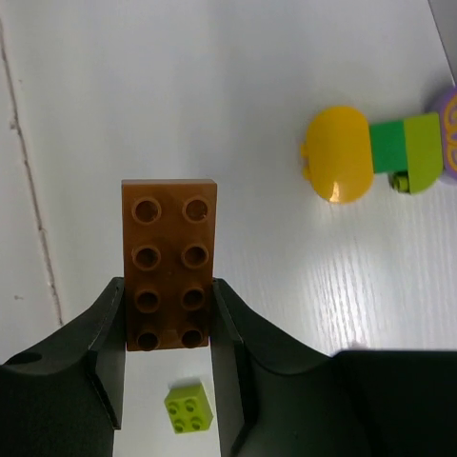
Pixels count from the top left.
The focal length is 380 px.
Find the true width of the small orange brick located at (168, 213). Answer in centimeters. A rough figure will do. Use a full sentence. The width across the small orange brick located at (168, 213) works out to 3 cm.
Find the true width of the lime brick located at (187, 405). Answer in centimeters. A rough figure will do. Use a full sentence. The width across the lime brick located at (187, 405) works out to 3 cm.
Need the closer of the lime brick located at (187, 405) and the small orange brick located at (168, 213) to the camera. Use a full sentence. Between the small orange brick located at (168, 213) and the lime brick located at (187, 405), the nearer to the camera turns out to be the small orange brick.
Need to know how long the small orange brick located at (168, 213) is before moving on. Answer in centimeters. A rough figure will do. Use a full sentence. The object referred to as the small orange brick located at (168, 213) is roughly 6 cm long.
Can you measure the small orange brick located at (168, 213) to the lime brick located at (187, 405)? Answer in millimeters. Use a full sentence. The direct distance between the small orange brick located at (168, 213) and the lime brick located at (187, 405) works out to 243 mm.
